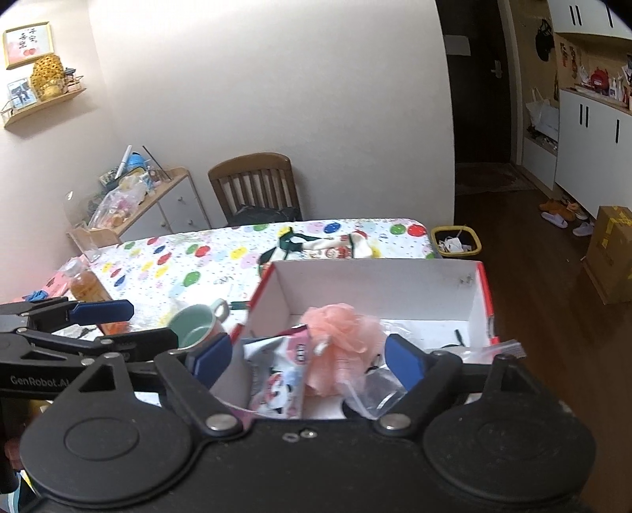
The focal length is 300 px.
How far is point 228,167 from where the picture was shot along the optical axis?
1237 millimetres

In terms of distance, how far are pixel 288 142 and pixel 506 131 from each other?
230.6 cm

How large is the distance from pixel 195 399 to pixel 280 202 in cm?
127.5

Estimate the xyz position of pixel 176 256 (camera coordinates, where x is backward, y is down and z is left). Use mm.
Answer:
(-679, -32, 333)

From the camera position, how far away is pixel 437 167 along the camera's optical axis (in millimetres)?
1137

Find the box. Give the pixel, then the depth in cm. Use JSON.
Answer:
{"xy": [375, 276], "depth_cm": 35.6}

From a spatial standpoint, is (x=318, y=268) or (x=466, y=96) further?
(x=466, y=96)

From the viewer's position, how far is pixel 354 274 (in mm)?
363

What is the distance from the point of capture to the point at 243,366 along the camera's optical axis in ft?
1.00

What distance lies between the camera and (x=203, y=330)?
41.0 centimetres

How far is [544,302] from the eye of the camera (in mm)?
1094

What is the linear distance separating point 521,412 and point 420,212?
1.35m

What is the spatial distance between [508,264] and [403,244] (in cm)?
123.8

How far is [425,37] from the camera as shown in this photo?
0.80 m

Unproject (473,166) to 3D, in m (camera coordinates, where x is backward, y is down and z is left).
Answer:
(-2.353, -0.973, -1.531)

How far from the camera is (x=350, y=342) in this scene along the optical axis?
12.05 inches

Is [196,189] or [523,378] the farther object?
[196,189]

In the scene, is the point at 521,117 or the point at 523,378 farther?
the point at 521,117
